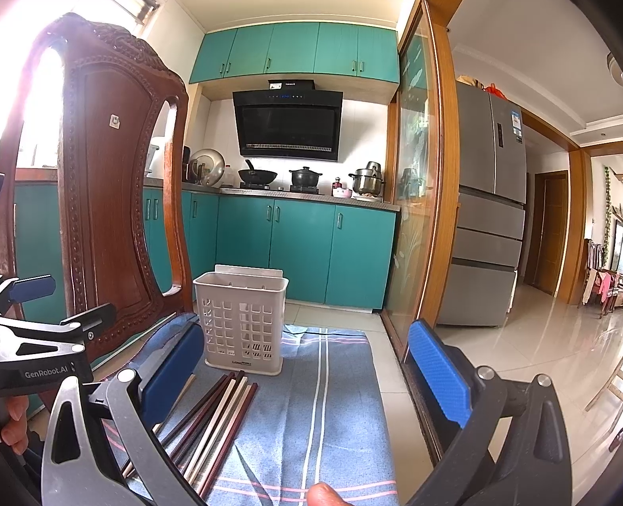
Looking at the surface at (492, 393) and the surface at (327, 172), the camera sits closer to the surface at (492, 393).
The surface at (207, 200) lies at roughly 5.1ft from the camera.
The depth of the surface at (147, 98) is 1.1ft.
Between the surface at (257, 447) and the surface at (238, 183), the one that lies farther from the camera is the surface at (238, 183).
